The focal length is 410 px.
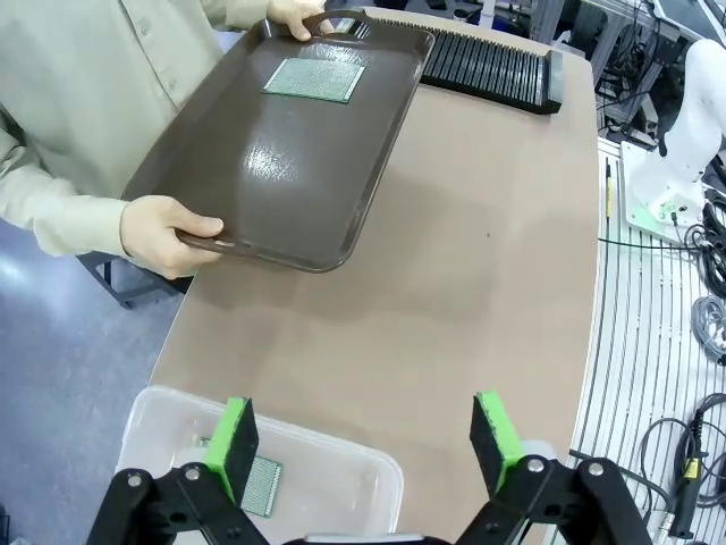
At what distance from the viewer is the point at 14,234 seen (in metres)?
1.652

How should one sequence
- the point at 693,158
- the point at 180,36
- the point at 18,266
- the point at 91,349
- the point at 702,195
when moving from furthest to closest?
the point at 18,266
the point at 91,349
the point at 702,195
the point at 693,158
the point at 180,36

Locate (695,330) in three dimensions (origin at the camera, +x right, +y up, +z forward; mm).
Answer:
(700, -113, 656)

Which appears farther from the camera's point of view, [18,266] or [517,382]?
[18,266]

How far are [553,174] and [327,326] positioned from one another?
45.8 cm

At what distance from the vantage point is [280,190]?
1.409 feet

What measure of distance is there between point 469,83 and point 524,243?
0.337 metres

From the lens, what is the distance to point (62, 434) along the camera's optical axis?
4.165ft

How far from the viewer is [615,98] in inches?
63.64

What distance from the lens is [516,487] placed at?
0.092m

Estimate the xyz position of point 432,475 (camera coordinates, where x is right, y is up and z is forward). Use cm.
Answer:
(8.7, -25.1, 47.5)

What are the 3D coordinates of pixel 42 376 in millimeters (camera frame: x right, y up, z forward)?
(-1411, -433, 1364)

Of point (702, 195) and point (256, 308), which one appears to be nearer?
point (256, 308)

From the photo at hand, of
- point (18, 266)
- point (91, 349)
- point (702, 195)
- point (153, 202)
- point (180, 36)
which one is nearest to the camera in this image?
point (153, 202)

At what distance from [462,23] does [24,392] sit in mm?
2140

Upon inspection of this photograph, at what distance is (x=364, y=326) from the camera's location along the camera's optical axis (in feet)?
1.816

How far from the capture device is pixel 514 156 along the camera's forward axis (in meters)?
0.658

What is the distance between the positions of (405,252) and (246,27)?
0.445m

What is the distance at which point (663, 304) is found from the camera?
68.6cm

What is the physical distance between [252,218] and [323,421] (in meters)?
0.272

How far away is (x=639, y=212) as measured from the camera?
74.9 cm

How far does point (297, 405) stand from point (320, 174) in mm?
294

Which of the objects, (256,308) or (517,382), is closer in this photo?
(517,382)
